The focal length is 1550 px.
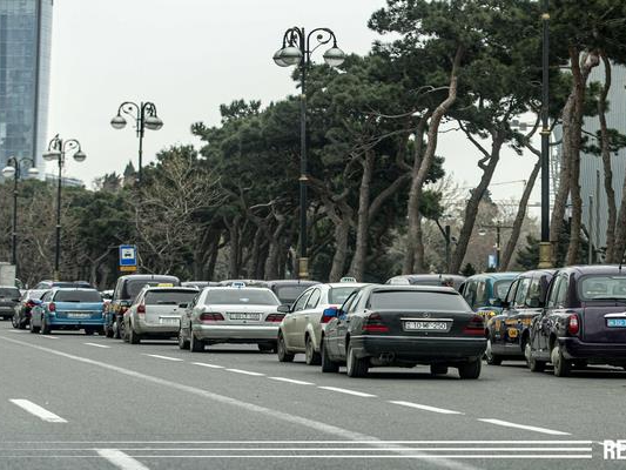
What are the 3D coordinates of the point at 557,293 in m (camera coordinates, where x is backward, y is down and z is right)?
(-23.54, 0.88, 3.70)

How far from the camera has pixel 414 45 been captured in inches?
2647

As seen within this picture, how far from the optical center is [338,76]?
238 ft

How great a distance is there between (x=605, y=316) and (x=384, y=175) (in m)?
56.6

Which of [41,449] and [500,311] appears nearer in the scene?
[41,449]

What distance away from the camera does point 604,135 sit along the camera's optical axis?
2256 inches

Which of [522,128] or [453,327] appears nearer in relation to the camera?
[453,327]

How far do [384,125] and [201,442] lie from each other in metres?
60.6

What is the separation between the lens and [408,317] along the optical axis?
2123cm

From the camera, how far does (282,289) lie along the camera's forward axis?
38474 mm

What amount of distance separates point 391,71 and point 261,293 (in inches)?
1447

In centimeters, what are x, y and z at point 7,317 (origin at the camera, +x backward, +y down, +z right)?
(-6945, 370, -1363)

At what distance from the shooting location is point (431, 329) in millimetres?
21179

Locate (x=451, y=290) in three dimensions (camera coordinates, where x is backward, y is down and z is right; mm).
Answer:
(-22177, 796, 1978)

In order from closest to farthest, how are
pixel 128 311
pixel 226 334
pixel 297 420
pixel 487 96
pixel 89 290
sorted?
pixel 297 420, pixel 226 334, pixel 128 311, pixel 89 290, pixel 487 96

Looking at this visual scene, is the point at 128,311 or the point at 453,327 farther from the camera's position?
the point at 128,311

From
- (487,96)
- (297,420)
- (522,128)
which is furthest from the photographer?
(522,128)

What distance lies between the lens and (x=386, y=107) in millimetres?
68295

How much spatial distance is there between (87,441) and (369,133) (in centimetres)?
6261

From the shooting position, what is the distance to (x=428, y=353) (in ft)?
69.2

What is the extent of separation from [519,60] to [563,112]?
32.4 feet

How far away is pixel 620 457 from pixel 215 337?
20868mm

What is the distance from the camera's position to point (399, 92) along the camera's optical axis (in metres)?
66.5
